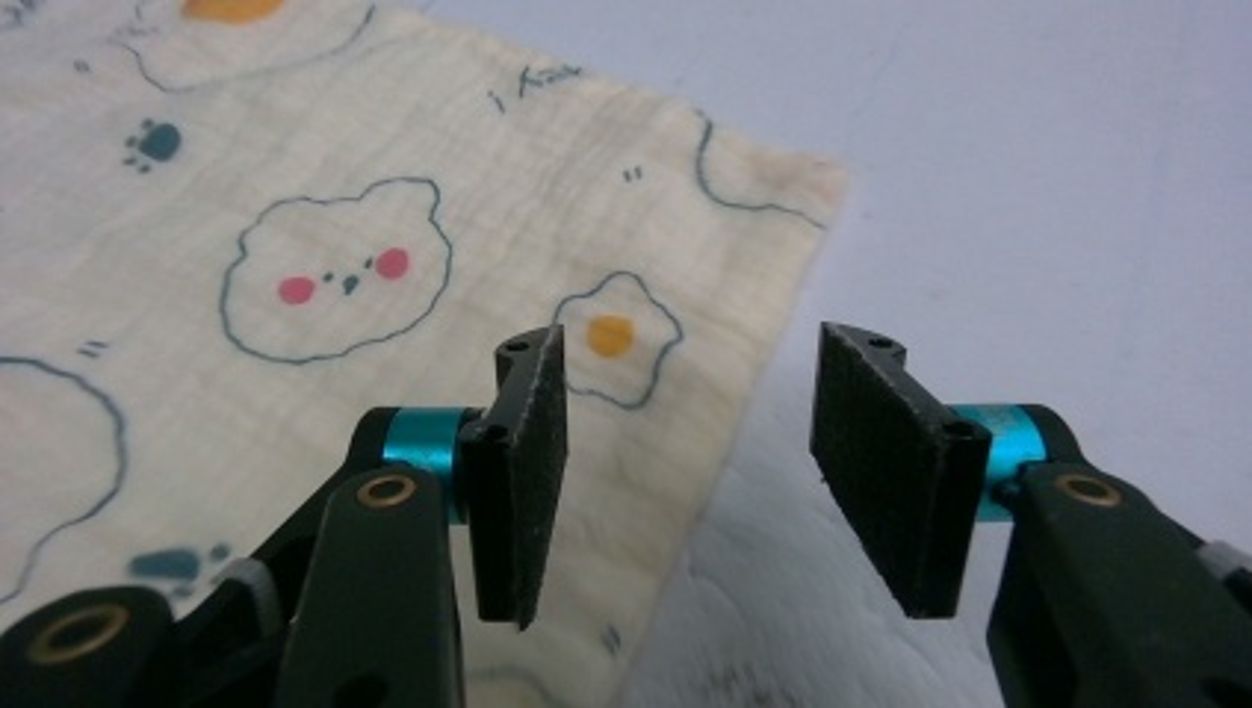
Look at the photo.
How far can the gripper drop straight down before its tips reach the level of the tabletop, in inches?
0.6in.
